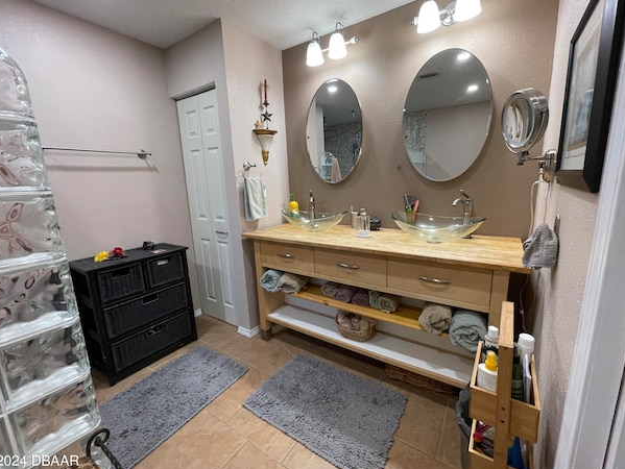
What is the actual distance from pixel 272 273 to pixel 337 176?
3.00 ft

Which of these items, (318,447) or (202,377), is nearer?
(318,447)

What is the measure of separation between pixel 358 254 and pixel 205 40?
1918 mm

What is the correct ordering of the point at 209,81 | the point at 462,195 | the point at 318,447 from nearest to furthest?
the point at 318,447
the point at 462,195
the point at 209,81

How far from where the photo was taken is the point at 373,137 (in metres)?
1.92

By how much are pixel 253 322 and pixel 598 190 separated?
226cm

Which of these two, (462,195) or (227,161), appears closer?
(462,195)

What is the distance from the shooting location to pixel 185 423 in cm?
151

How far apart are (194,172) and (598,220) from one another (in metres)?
2.55

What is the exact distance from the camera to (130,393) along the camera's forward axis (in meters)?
1.73

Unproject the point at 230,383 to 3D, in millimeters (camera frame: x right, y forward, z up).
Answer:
(-544, 1785, -987)

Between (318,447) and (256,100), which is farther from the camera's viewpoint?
(256,100)

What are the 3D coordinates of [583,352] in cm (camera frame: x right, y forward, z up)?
(52, 50, -23)

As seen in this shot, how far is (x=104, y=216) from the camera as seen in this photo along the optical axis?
204 cm

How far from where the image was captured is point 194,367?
195 cm

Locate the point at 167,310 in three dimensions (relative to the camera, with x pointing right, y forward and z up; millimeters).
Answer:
(-1120, 2091, -586)

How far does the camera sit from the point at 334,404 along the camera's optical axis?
61.6 inches

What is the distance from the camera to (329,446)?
133 centimetres

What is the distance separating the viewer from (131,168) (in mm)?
2171

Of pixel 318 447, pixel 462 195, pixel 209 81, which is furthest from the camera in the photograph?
pixel 209 81

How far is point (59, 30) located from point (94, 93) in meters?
0.37

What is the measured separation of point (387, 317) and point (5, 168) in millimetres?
1810

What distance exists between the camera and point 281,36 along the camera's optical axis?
2.05 meters
